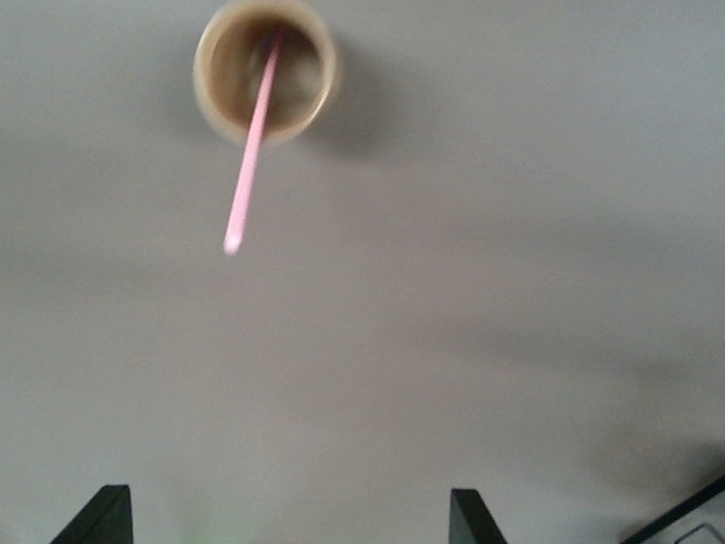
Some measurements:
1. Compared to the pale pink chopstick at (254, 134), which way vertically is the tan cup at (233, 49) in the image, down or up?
up
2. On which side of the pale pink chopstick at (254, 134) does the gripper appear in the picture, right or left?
right
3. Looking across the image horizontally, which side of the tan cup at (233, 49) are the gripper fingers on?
right
